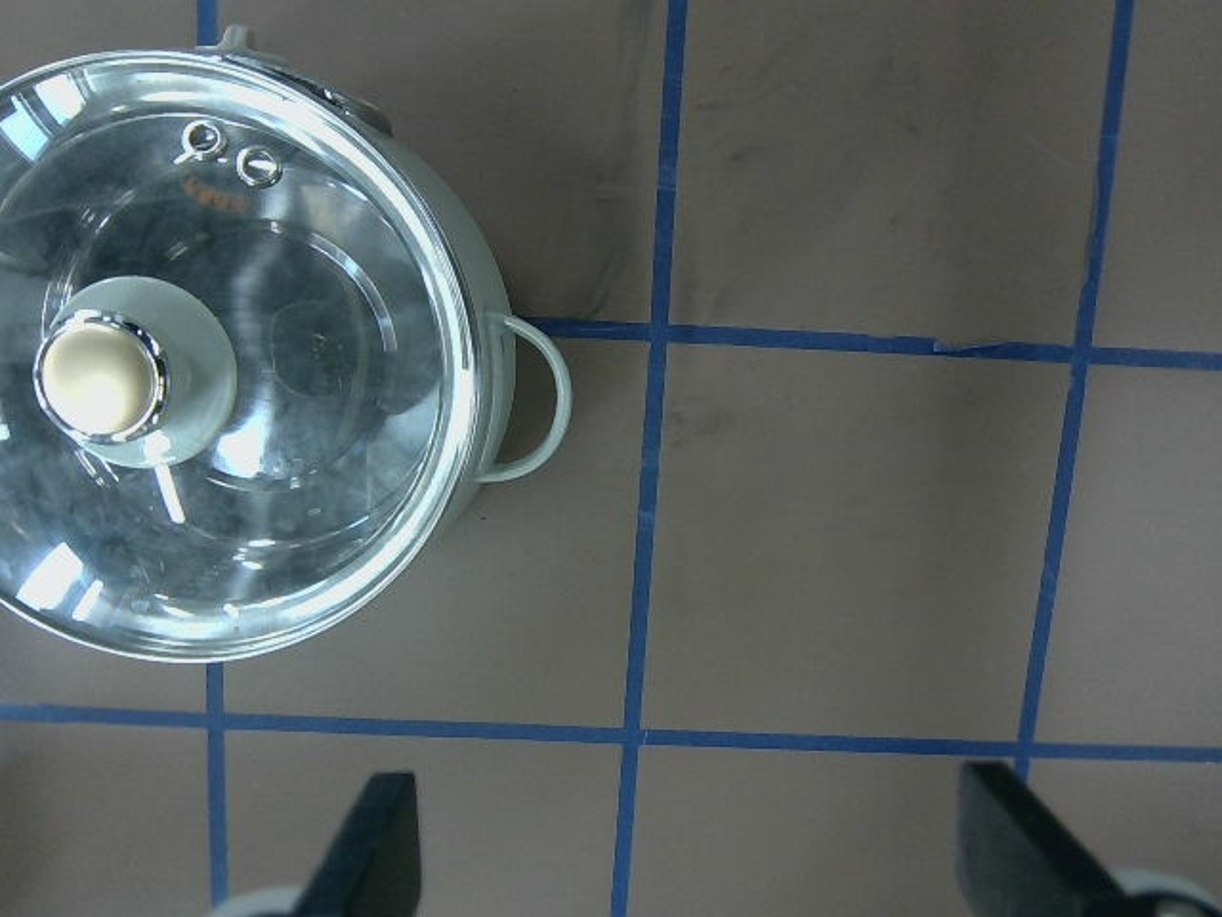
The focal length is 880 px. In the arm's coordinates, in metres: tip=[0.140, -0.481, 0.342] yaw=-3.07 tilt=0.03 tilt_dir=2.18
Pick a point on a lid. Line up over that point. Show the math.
Lid: at (289, 442)
Going straight down, the gripper lands at: (629, 490)
Gap right in the picture ≈ -0.149 m
Gap up in the picture ≈ 0.041 m
Picture right, in the arm's axes = (cos(yaw), sin(yaw)) = (cos(-3.07), sin(-3.07)) = (-0.997, -0.072)
Picture up, in the arm's axes = (-sin(yaw), cos(yaw)) = (0.072, -0.997)
Move = gap right × picture right + gap up × picture up = -0.149 × (-0.997, -0.072) + 0.041 × (0.072, -0.997) = (0.152, -0.030) m
New position = tip + move = (0.140, -0.481) + (0.152, -0.030) = (0.292, -0.511) m
Distance to move = √(0.152² + (-0.030)²) = 0.155 m
Lined up to begin with (within 0.02 m)? 0.155 ≥ 0.02, so no
